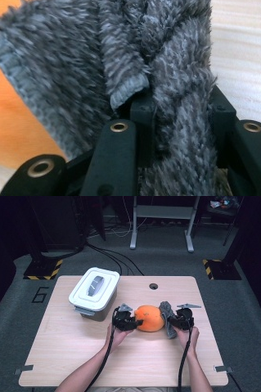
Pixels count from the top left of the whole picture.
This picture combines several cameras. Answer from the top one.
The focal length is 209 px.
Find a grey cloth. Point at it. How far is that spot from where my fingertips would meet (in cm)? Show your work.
Where the fingertips would meet: at (172, 92), depth ~ 11.2 cm
Grey cloth: at (145, 47), depth ~ 8.6 cm
Forward = object depth - fingertip depth = 8.6 - 11.2 = -2.6 cm
Right of the fingertips ~ -1.3 cm
Down from the fingertips ~ -2.0 cm
Straight-line distance = sqrt(forward**2 + right**2 + down**2) = sqrt((-2.6)**2 + (-1.3)**2 + (-2.0)**2) = 3.5 cm
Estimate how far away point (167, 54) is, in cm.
8.2
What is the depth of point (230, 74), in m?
0.166
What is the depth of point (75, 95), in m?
0.086
